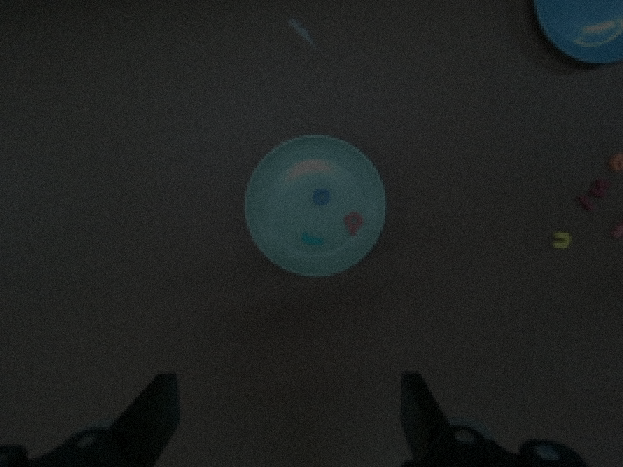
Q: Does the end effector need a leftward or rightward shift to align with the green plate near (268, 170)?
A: Left
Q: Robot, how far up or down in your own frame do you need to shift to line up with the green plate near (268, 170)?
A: 4.9 inches up
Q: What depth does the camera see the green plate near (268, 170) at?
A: ~21.1 inches
